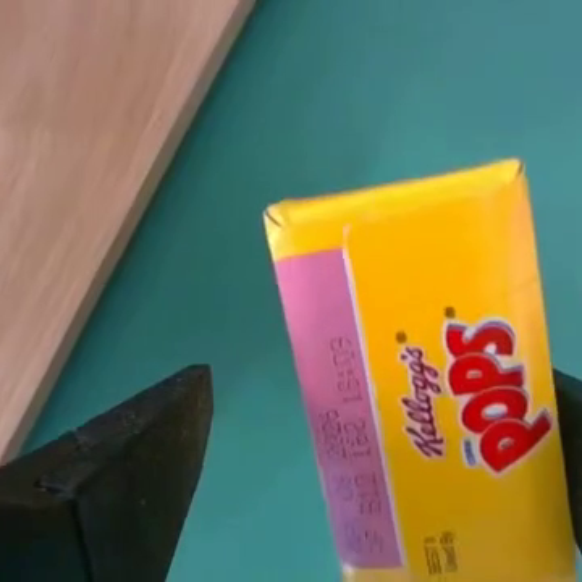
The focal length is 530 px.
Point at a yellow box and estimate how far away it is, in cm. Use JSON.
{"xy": [408, 272], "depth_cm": 8.1}
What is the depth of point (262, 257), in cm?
20.6
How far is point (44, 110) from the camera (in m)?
0.161
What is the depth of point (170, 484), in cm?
8.5
